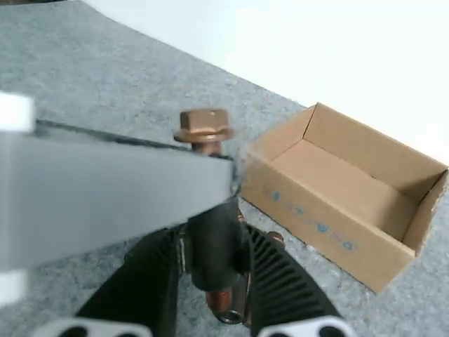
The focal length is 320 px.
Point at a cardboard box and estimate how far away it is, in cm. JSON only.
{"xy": [356, 193], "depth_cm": 33.2}
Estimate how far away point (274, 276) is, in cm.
9.4
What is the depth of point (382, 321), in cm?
22.6
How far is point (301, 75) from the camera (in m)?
0.459
